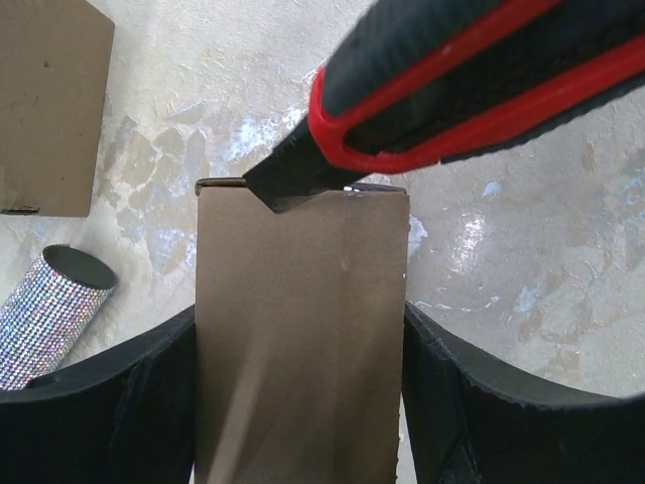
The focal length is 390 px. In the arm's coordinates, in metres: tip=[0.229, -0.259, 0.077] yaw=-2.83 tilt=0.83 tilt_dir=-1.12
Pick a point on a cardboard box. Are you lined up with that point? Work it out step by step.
Cardboard box: at (54, 40)
Going straight down, the gripper lands at: (307, 310)
Offset right in the image ≈ -0.125 m
Offset up in the image ≈ 0.119 m
Image right, in the arm's axes = (cos(yaw), sin(yaw)) = (cos(-2.83), sin(-2.83)) = (-0.952, -0.307)
Image up, in the arm's axes = (-sin(yaw), cos(yaw)) = (0.307, -0.952)
Move = offset right × image right + offset up × image up = -0.125 × (-0.952, -0.307) + 0.119 × (0.307, -0.952) = (0.156, -0.075) m
Target = tip + move = (0.229, -0.259) + (0.156, -0.075) = (0.385, -0.334) m
Distance to move = √(0.156² + (-0.075)²) = 0.173 m
Lined up (within 0.02 m)? 0.173 ≥ 0.02, so no
